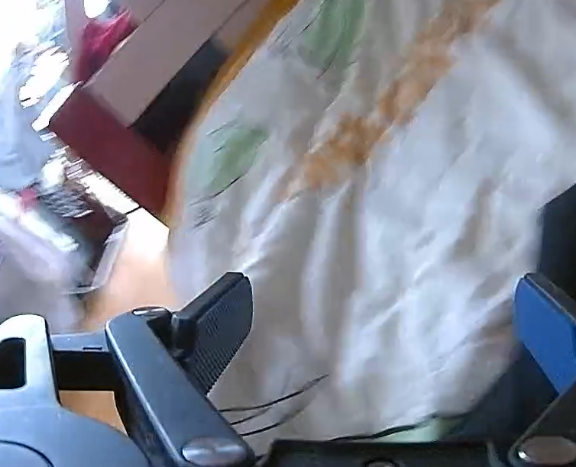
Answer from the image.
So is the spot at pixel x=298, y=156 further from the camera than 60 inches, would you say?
Nope.

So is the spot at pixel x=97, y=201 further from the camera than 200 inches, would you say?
Nope.

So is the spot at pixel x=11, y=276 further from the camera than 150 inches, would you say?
Nope.

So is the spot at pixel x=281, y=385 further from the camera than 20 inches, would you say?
Nope.

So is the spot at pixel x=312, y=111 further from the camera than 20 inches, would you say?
Yep.

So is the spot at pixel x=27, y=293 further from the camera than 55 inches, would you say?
Yep.

